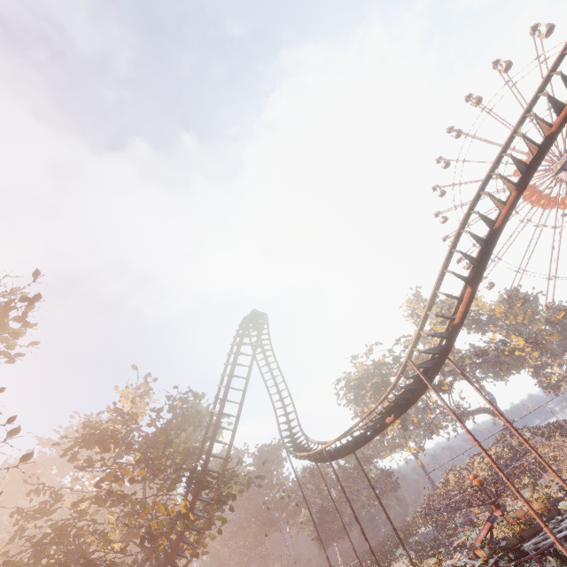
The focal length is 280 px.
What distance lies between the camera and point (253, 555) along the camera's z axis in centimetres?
7244

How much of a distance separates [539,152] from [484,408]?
51330 mm

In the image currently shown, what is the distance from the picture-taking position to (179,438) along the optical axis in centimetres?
2556

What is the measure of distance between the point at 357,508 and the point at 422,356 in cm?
4266

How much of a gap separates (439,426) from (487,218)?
2291 inches

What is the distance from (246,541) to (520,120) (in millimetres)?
103421

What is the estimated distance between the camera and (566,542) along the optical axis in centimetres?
1739

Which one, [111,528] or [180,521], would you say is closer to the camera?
[180,521]

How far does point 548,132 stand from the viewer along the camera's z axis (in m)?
12.2

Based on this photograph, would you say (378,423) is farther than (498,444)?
No

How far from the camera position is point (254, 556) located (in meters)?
73.5

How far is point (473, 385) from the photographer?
42.5ft

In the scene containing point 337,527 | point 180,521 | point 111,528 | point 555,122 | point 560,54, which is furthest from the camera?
point 337,527

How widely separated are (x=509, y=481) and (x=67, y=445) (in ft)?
228

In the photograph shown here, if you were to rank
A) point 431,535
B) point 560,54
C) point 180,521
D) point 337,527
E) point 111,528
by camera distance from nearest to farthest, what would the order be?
point 560,54 → point 180,521 → point 111,528 → point 431,535 → point 337,527

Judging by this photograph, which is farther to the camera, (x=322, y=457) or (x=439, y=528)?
(x=439, y=528)

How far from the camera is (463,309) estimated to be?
478 inches

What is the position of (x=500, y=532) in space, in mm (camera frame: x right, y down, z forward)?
(18077, 20654, 23562)

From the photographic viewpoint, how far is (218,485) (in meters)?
19.4

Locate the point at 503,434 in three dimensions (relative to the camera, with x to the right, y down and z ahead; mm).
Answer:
(37445, 25692, 48219)

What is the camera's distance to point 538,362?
213ft

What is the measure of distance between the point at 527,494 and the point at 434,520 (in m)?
15.4

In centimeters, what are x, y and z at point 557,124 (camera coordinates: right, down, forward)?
(1138, -660, 1177)
